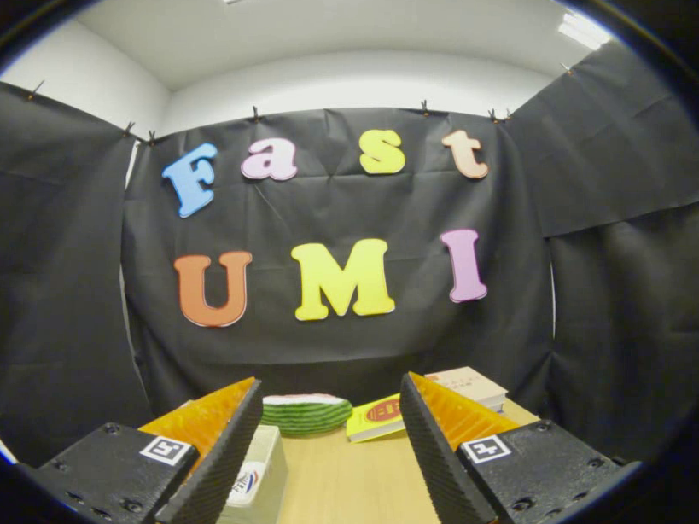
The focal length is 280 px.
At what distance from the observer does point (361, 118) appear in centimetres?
107.0

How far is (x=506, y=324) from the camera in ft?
3.130

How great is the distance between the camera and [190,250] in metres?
0.955

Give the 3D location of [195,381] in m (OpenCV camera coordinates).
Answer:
(-0.597, 0.537, 0.859)

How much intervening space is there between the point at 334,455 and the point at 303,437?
11.6 cm

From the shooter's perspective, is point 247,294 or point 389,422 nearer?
point 389,422

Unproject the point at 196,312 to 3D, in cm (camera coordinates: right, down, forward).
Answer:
(-57.8, 21.9, 91.4)

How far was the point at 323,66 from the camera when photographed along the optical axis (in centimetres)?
146.1

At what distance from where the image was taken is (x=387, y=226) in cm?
100.0

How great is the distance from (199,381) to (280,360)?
36.5 cm

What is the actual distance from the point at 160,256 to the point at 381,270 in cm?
88.9

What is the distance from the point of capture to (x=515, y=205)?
3.232 ft

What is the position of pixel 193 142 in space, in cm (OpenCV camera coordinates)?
(-72.4, -66.3, 102.6)

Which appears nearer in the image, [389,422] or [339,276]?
[389,422]

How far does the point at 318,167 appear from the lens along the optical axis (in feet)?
3.360

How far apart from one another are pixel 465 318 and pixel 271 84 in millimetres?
1953

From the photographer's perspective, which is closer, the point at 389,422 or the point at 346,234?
the point at 389,422

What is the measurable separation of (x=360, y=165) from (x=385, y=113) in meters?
0.371

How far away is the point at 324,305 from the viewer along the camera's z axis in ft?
3.096

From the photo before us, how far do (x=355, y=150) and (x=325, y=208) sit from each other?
12.60 inches

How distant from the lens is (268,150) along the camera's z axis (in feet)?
3.412
